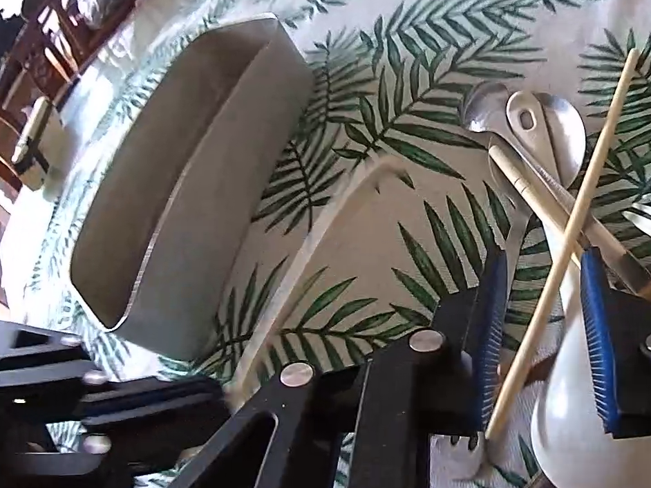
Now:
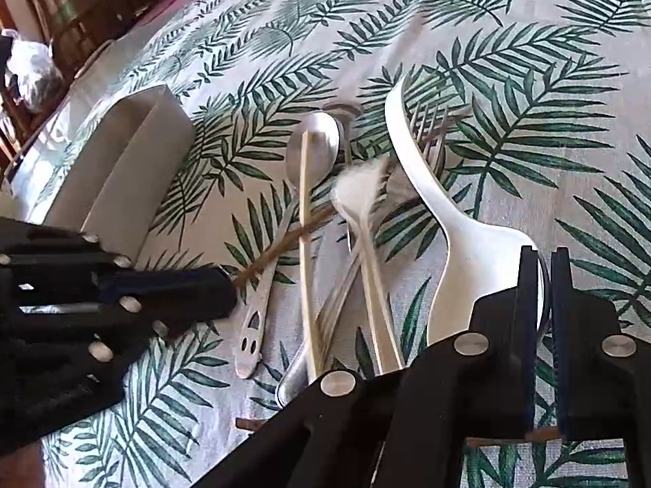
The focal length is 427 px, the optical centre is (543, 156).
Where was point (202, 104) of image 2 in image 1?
[318, 40]
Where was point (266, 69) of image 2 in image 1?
[415, 4]
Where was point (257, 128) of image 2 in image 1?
[419, 91]
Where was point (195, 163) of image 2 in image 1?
[320, 128]
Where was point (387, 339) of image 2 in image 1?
out of view
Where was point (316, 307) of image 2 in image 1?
hidden
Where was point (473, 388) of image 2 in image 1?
on the gripper
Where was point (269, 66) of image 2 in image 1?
out of view
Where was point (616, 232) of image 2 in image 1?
out of view
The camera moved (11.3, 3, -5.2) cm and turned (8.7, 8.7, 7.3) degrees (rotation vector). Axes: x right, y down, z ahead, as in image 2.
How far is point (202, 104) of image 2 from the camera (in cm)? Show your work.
In image 1: (318, 40)
Lens distortion: too large to triangulate
Depth by eye ≈ 31.4 cm
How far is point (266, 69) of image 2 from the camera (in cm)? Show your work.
In image 1: (415, 4)
Lens distortion: too large to triangulate
Depth by eye ≈ 33.2 cm
